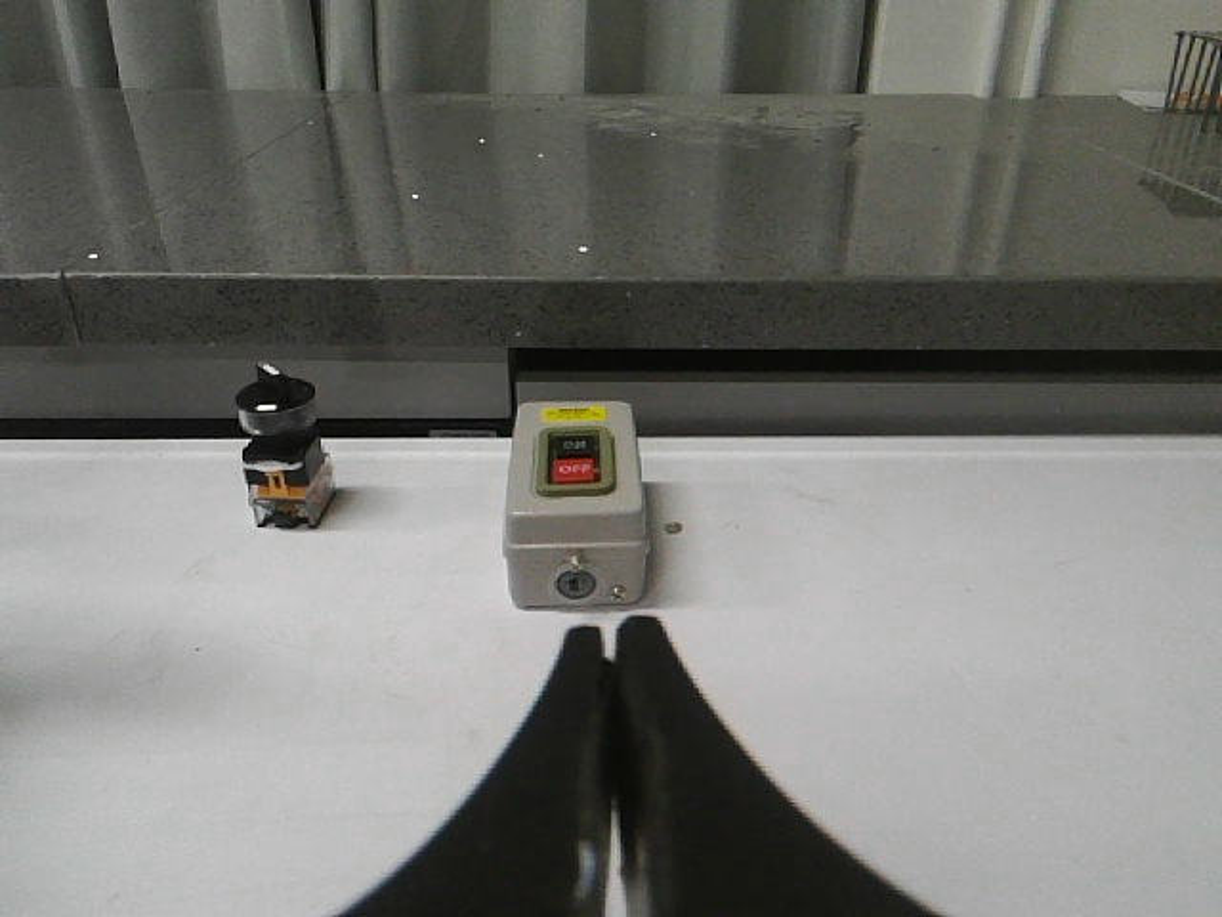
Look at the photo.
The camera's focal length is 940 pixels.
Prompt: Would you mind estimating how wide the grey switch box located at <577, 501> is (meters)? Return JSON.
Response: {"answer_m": 0.057}

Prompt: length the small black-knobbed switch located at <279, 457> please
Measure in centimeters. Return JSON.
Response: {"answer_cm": 7.8}

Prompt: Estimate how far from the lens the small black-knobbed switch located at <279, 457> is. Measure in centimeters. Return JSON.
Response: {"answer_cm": 42.7}

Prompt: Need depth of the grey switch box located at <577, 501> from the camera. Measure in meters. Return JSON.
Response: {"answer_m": 0.382}

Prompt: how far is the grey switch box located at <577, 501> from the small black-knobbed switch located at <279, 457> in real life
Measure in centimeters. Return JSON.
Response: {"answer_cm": 14.4}

